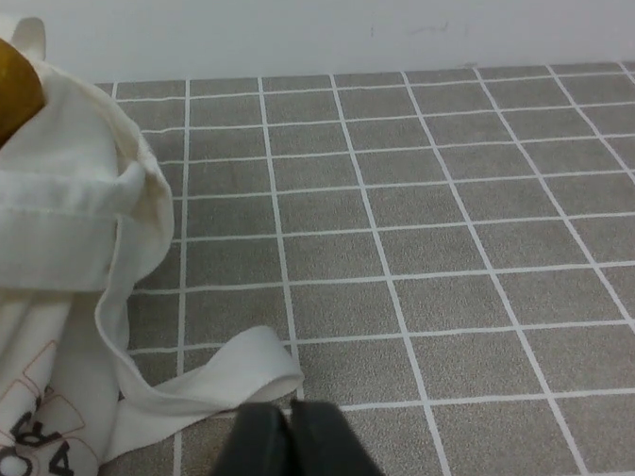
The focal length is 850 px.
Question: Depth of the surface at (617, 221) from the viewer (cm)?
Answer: 46.4

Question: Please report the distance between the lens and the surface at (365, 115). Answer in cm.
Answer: 54.6

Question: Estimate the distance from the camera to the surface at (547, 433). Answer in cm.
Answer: 33.9

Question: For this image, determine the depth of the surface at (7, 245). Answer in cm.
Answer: 25.3

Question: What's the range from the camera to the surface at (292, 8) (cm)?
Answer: 56.8

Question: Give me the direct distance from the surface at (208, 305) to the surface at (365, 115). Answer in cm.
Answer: 21.0

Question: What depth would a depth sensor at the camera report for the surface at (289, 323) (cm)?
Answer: 37.9

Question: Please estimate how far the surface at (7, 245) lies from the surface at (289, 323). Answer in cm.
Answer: 15.4

